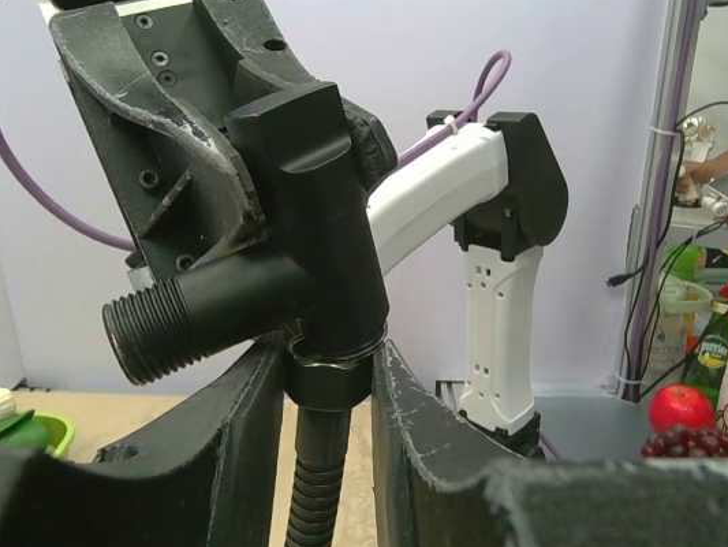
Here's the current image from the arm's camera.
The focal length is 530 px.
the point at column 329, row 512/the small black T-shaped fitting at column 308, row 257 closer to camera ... small black T-shaped fitting at column 308, row 257
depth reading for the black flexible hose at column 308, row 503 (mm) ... 148
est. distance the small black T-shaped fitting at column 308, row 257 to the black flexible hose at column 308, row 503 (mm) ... 74
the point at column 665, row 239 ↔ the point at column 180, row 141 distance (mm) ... 806
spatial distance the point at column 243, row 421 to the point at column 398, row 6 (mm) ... 734
